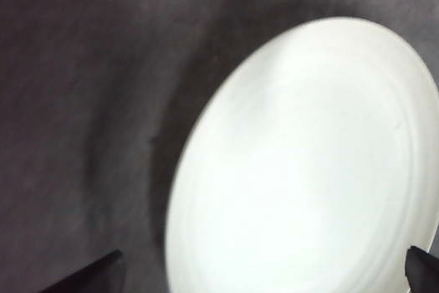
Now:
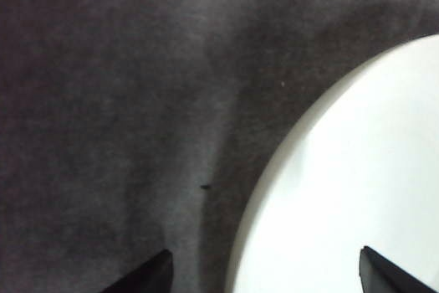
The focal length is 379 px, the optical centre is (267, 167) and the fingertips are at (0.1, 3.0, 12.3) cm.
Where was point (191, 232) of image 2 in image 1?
[141, 178]
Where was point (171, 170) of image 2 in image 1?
[122, 123]
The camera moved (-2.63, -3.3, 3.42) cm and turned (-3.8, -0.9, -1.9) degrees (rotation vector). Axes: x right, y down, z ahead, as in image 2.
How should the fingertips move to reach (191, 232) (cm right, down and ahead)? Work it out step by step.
Same point in image 1: (141, 178)
Lens distortion: small
With the camera's turn undone = (141, 178) rotated by (3.8, 0.9, 1.9) degrees = (148, 149)
Shift in y = 149 - 232 = -83 px
Pixels from centre = 149 - 167 = -18 px
Depth = (focal length · move down - pixels from centre · move ahead) / shift = (379 · (-3.3) - (-18) · 3.42) / (-83) = (-1250.7 - (-61.56)) / (-83) = -1189.14 / (-83) = 14.3 cm
Right of the camera = (x - centre x) · depth / focal length = (191 - 267) · 14.3 / 379 = -2.9 cm
Down from the camera = (y - centre y) · depth / focal length = (232 - 167) · 14.3 / 379 = 2.5 cm
Offset = (right, down, depth) - fingertips = (-2.9, 2.5, 14.3) - (0.1, 3.0, 12.3) = (-3.0, -0.5, 2.0) cm
Between the fingers? no
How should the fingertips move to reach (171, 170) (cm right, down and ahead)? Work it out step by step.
Same point in image 1: (122, 123)
Lens distortion: small
With the camera's turn undone = (122, 123) rotated by (3.8, 0.9, 1.9) degrees = (129, 93)
Shift in y = 93 - 170 = -77 px
Pixels from centre = 93 - 167 = -74 px
Depth = (focal length · move down - pixels from centre · move ahead) / shift = (379 · (-3.3) - (-74) · 3.42) / (-77) = (-1250.7 - (-253.08)) / (-77) = -997.62 / (-77) = 13.0 cm
Right of the camera = (x - centre x) · depth / focal length = (171 - 267) · 13.0 / 379 = -3.3 cm
Down from the camera = (y - centre y) · depth / focal length = (170 - 167) · 13.0 / 379 = 0.1 cm
Offset = (right, down, depth) - fingertips = (-3.3, 0.1, 13.0) - (0.1, 3.0, 12.3) = (-3.4, -2.9, 0.7) cm
Between the fingers? no
